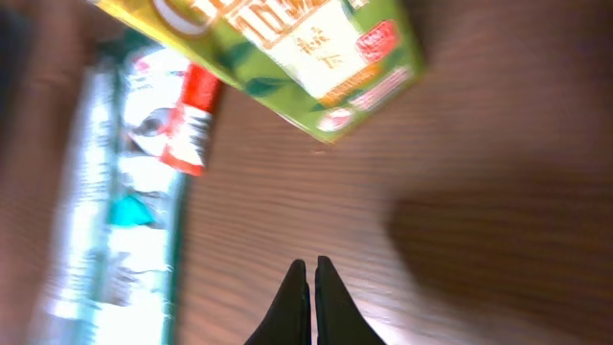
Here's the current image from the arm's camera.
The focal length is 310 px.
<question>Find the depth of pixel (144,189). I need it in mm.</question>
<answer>Approximately 198 millimetres</answer>
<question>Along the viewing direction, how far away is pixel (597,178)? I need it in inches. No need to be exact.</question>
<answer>Approximately 4 inches</answer>
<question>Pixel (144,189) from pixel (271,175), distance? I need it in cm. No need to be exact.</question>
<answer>Approximately 9 centimetres</answer>
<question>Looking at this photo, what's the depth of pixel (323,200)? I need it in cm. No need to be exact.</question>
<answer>Approximately 15 centimetres</answer>
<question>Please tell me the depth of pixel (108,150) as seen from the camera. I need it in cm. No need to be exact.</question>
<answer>Approximately 23 centimetres</answer>
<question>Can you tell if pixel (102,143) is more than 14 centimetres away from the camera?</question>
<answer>Yep</answer>
